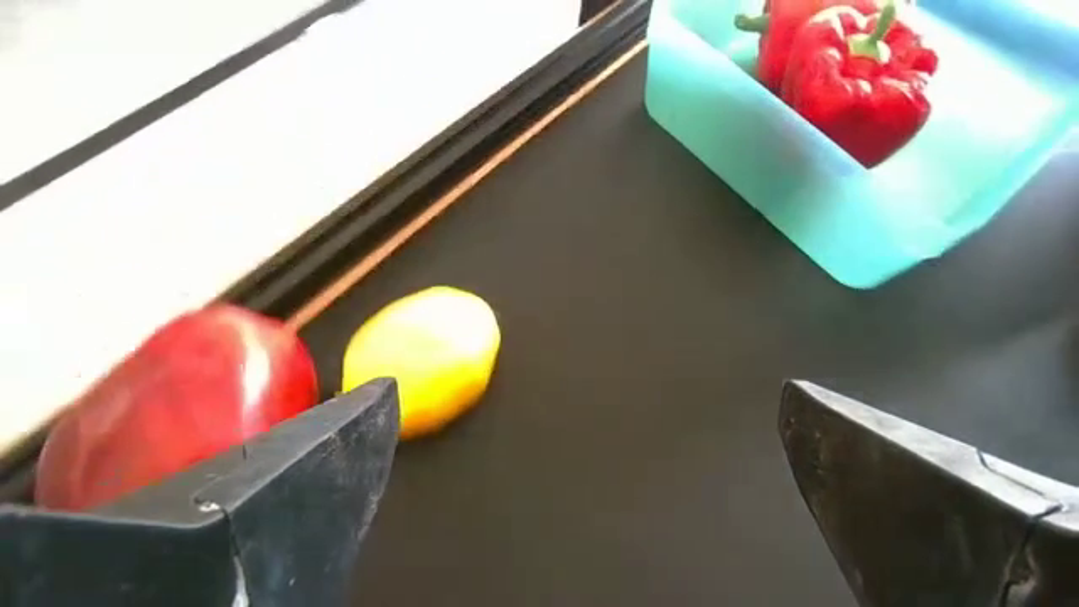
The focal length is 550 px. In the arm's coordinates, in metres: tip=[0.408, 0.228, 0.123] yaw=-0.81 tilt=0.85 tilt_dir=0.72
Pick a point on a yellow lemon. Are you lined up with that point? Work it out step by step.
Yellow lemon: pixel (422, 358)
Where the gripper would land if lowered vertically: (558, 503)
Gap right in the image ≈ -0.052 m
Gap up in the image ≈ 0.045 m
Image right, in the arm's axes = (cos(yaw), sin(yaw)) = (cos(-0.81), sin(-0.81)) = (0.689, -0.724)
Image up, in the arm's axes = (-sin(yaw), cos(yaw)) = (0.724, 0.689)
Move = gap right × image right + gap up × image up = -0.052 × (0.689, -0.724) + 0.045 × (0.724, 0.689) = (-0.003, 0.069) m
New position = tip + move = (0.408, 0.228) + (-0.003, 0.069) = (0.405, 0.297) m
Distance to move = √((-0.003)² + 0.069²) = 0.069 m
Lined up (within 0.02 m)? 0.069 ≥ 0.02, so no
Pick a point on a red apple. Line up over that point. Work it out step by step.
Red apple: pixel (177, 413)
Where the gripper would land if lowered vertically: (558, 503)
Gap right in the image ≈ -0.116 m
Gap up in the image ≈ 0.013 m
Image right, in the arm's axes = (cos(yaw), sin(yaw)) = (cos(-0.81), sin(-0.81)) = (0.689, -0.724)
Image up, in the arm's axes = (-sin(yaw), cos(yaw)) = (0.724, 0.689)
Move = gap right × image right + gap up × image up = -0.116 × (0.689, -0.724) + 0.013 × (0.724, 0.689) = (-0.071, 0.093) m
New position = tip + move = (0.408, 0.228) + (-0.071, 0.093) = (0.337, 0.321) m
Distance to move = √((-0.071)² + 0.093²) = 0.117 m
Lined up before moving (within 0.02 m)? 0.117 ≥ 0.02, so no
